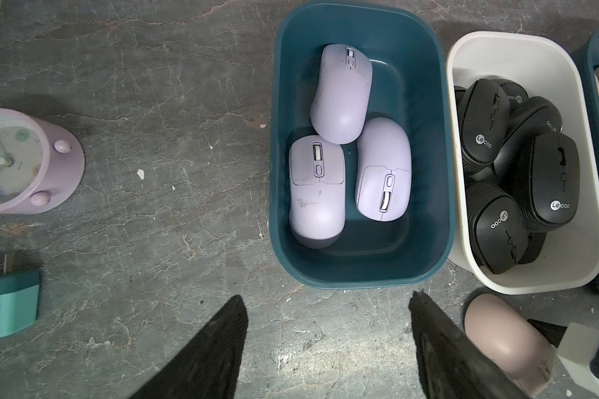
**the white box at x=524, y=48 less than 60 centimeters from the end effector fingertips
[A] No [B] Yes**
B

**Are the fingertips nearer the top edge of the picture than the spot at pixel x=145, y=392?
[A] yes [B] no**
A

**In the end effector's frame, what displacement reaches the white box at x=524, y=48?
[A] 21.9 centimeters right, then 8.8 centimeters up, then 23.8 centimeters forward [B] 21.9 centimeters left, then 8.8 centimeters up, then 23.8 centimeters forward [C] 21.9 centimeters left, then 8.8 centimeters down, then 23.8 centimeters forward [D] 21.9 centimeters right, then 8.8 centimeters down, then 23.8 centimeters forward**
A

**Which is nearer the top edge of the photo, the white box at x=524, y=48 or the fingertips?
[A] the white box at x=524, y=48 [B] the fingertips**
A

